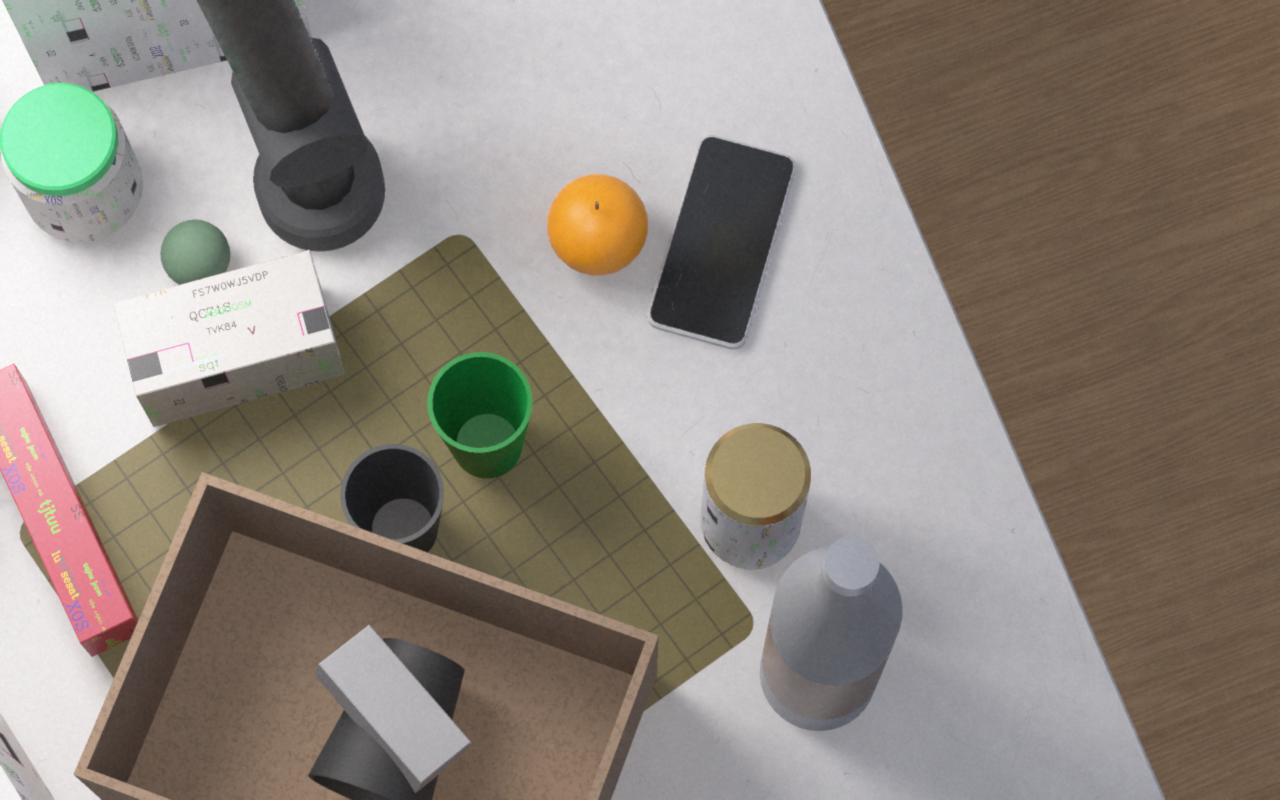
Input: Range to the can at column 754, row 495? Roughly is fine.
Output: About 177 centimetres.
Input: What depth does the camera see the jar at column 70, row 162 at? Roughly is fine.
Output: About 186 centimetres.
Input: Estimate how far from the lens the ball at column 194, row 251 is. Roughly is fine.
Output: About 190 centimetres.
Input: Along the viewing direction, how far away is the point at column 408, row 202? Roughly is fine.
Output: About 196 centimetres.
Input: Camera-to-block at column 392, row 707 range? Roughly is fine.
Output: About 177 centimetres.
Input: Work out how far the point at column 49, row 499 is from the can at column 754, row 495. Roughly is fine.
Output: About 46 centimetres.
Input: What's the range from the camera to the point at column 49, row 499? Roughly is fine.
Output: About 185 centimetres.
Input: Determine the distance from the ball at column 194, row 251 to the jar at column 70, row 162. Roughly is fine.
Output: About 10 centimetres.
